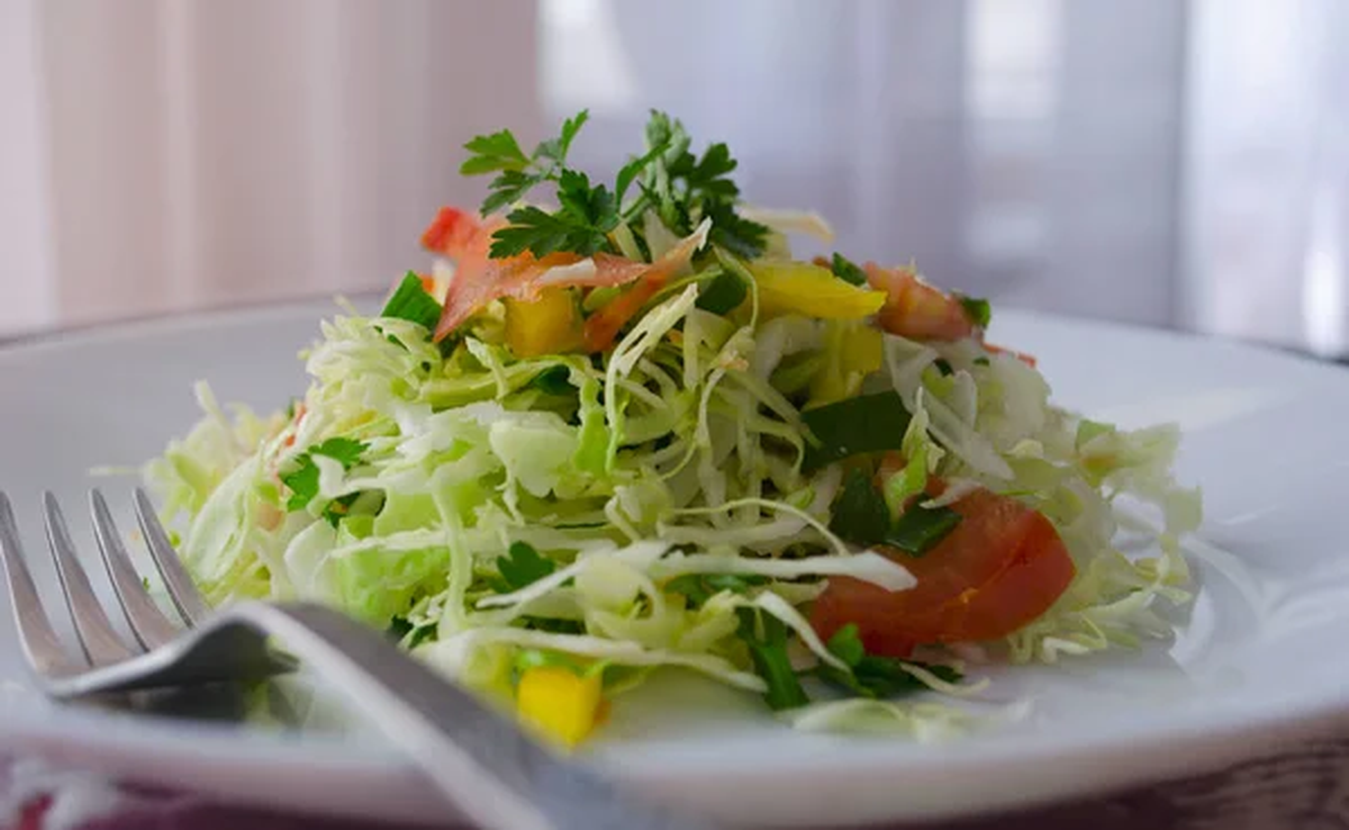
Report the point-to-point distance between the chopped green onion @ (855, 428) and the parsley sprig @ (605, 205).

5.1 cm

How far is the yellow bell pepper piece @ (810, 291) away from the tomato slice @ (958, 583)?

5.3 cm

Depth reading at the yellow bell pepper piece @ (810, 291)?

36.7 cm

Length of the straight line joining the red tomato wedge @ (540, 275) and the shredded cabbage @ (650, 491)?

3.8 cm

